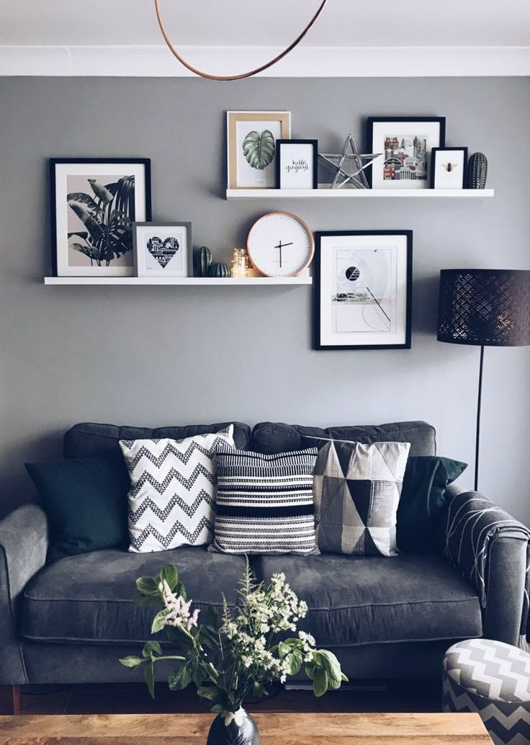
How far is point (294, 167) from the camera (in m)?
3.113
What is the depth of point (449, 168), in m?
3.172
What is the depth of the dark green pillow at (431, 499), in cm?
276.6
